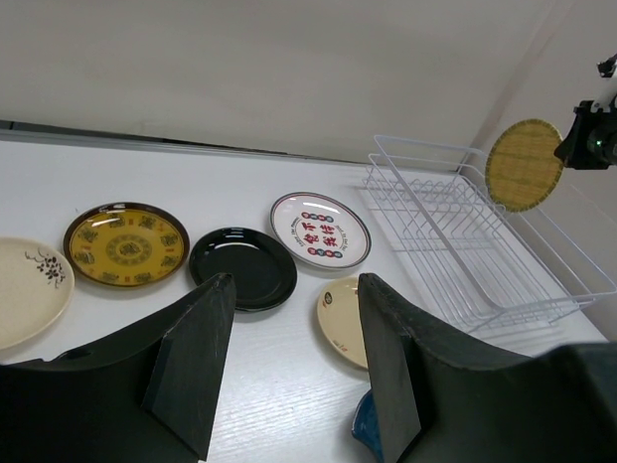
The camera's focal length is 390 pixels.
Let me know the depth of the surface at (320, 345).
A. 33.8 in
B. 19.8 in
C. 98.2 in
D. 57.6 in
B
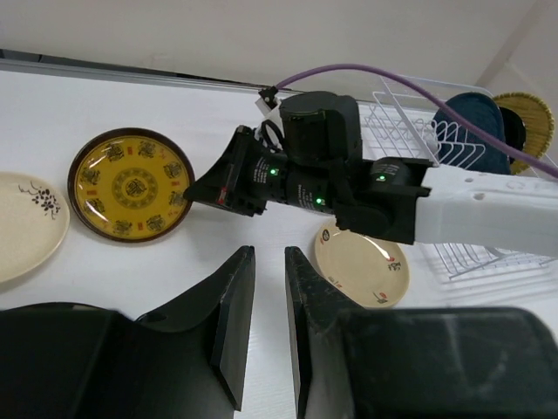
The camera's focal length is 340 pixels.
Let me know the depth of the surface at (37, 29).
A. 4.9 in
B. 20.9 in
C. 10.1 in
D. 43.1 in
B
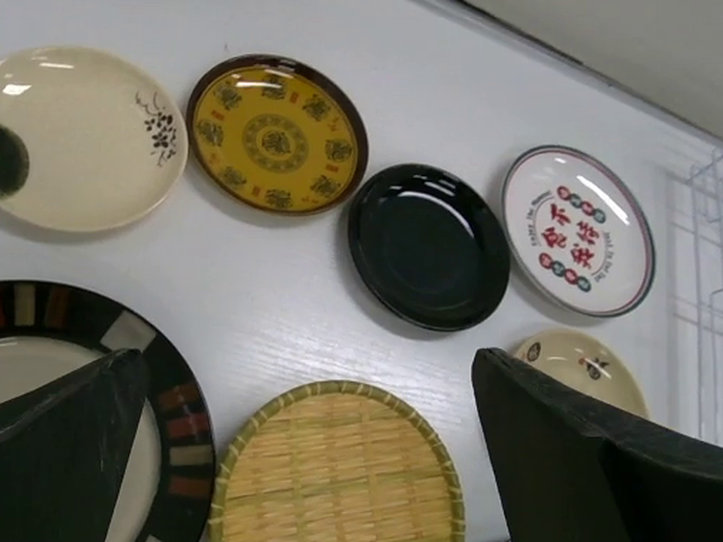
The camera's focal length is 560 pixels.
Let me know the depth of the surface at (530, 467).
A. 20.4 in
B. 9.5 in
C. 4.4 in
C
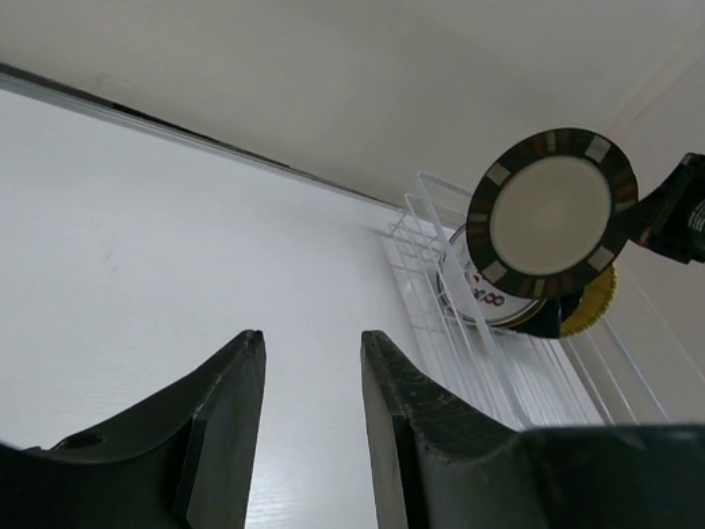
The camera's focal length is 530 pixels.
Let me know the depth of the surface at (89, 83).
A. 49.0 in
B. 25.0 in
B
